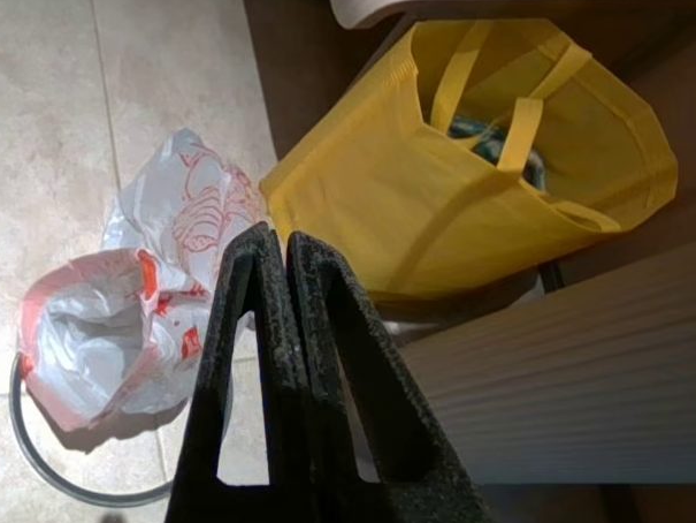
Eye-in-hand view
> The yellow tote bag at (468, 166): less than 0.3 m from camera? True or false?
False
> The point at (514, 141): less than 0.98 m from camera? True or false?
True
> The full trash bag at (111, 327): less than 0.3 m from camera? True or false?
False
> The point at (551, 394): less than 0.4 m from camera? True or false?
False
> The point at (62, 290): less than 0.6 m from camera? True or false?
False
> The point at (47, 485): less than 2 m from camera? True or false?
True
